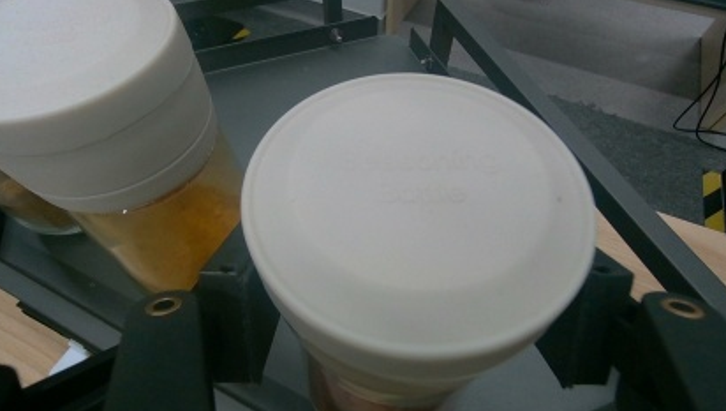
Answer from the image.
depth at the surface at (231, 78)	28 cm
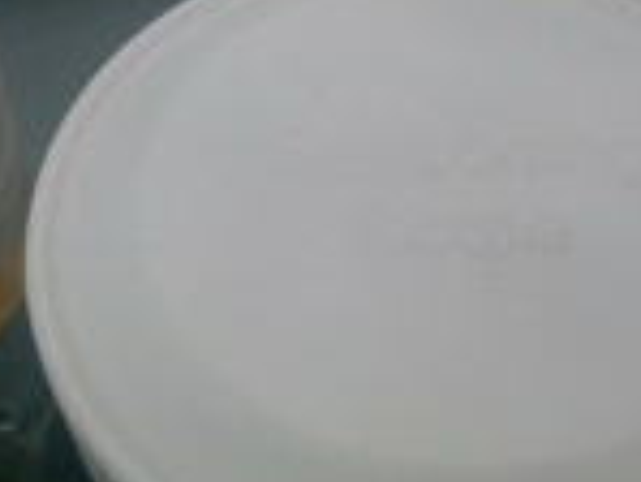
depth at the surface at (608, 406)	5 cm
